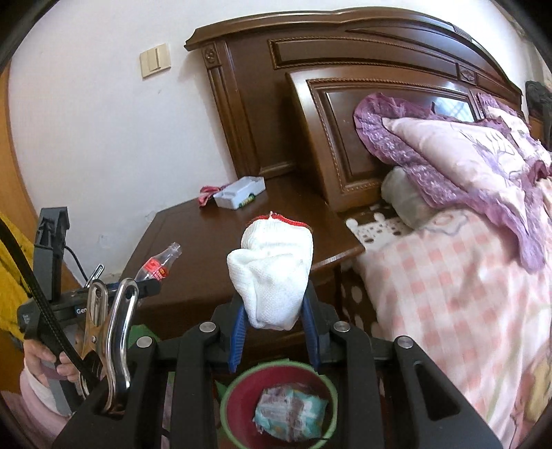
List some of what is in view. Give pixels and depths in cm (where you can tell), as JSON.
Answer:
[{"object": "crumpled pale-blue wrapper", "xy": [292, 413], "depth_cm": 36.5}, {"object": "bottle", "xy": [159, 265], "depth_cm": 22.8}, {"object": "pink checked cover", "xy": [459, 294]}, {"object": "wooden headboard", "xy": [344, 118], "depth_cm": 40.6}, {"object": "bunched white knit glove", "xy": [273, 273], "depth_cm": 10.0}]

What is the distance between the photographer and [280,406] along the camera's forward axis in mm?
394

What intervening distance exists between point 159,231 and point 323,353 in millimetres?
517

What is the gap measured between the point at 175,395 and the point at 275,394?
1.755ft

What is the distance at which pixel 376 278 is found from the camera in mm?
265

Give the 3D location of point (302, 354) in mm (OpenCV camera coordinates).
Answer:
(69, 319, 488)

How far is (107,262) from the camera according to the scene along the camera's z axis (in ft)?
2.151

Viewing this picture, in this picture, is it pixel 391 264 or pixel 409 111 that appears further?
pixel 409 111

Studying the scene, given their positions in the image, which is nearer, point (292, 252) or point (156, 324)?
point (292, 252)

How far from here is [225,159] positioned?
0.567 m

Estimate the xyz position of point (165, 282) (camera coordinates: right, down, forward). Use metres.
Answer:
(-0.185, 0.083, 0.311)

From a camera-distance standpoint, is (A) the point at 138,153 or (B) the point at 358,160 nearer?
(B) the point at 358,160

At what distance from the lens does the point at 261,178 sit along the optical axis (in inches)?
20.46

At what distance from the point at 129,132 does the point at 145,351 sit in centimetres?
64.1

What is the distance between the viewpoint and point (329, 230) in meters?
0.336

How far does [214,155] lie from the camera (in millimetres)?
554

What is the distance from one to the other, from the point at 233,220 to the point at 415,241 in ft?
1.109

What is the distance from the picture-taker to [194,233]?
0.424 meters
